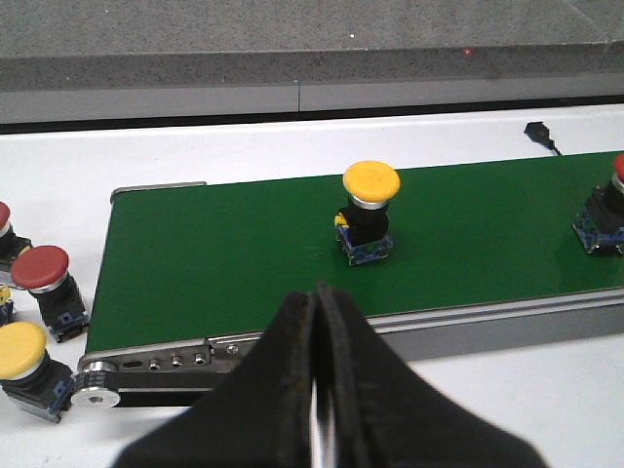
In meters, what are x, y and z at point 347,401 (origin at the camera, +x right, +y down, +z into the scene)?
(0.005, 0.028, 0.071)

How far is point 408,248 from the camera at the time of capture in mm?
374

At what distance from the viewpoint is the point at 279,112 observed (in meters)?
0.60

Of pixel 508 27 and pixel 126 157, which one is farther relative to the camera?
pixel 508 27

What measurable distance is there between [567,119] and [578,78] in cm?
5.4

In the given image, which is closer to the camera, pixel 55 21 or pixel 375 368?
pixel 375 368

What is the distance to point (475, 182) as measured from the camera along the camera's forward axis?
430 millimetres

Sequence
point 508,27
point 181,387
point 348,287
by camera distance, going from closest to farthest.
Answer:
point 181,387
point 348,287
point 508,27

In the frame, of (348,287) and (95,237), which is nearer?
(348,287)

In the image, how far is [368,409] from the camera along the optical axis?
0.218 feet

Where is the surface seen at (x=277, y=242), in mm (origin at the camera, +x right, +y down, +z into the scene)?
(-28, 23, 374)

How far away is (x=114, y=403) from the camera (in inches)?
11.73

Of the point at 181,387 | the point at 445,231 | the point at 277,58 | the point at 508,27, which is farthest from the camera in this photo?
the point at 508,27

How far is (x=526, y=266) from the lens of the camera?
0.36 meters

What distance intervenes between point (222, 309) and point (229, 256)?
0.152 ft

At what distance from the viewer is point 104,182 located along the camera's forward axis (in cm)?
51.2

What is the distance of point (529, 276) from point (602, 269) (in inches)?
2.27

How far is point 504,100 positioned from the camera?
25.05 inches

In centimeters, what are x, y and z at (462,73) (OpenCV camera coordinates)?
(18.1, -16.8, 58.1)

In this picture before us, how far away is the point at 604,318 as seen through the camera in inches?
15.13

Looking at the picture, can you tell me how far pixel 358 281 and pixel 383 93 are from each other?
12.72 inches

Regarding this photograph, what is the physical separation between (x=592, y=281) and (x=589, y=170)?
136mm

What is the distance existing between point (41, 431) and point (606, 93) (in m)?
0.74
